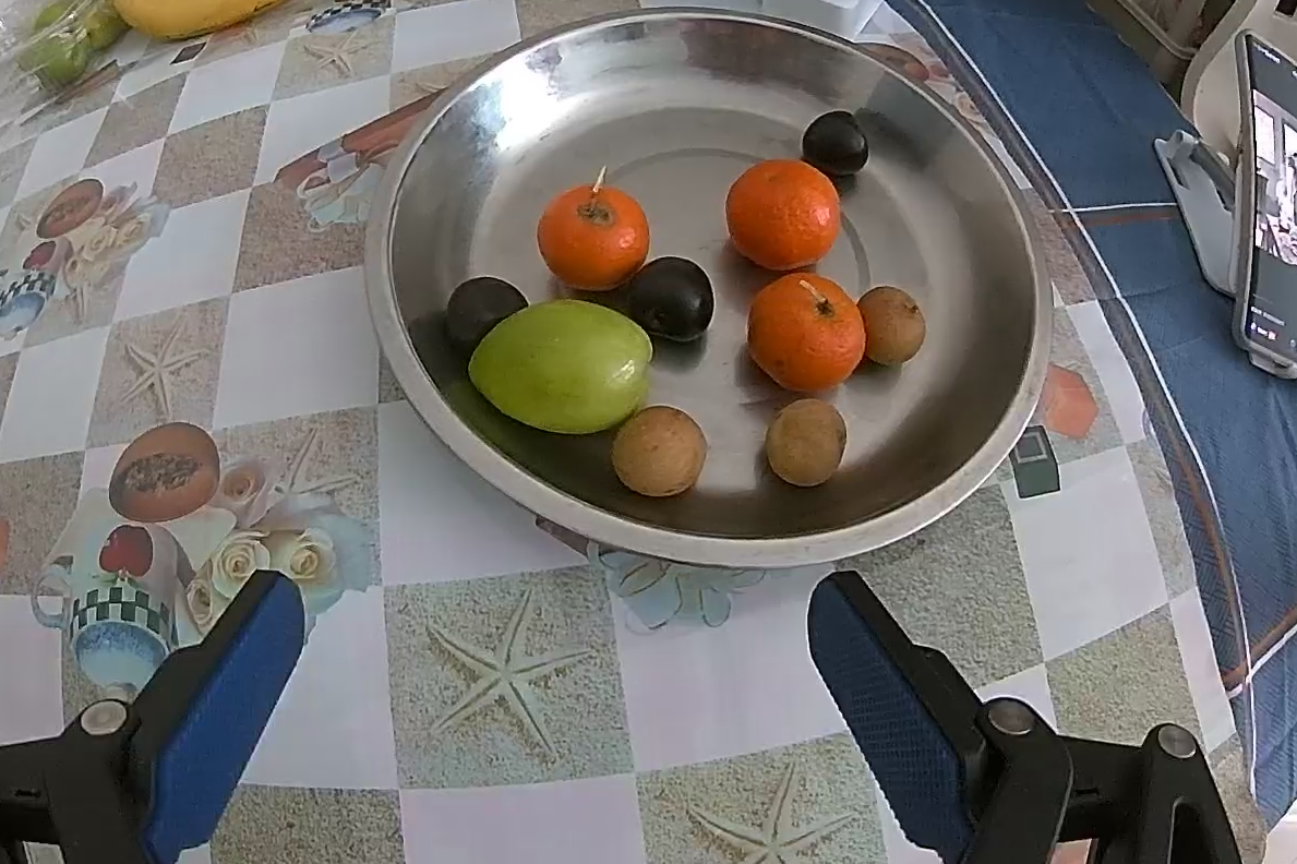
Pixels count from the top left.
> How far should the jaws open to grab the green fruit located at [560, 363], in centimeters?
Looks like 5.1 cm.
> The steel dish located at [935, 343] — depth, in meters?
It's roughly 0.203 m from the lens.
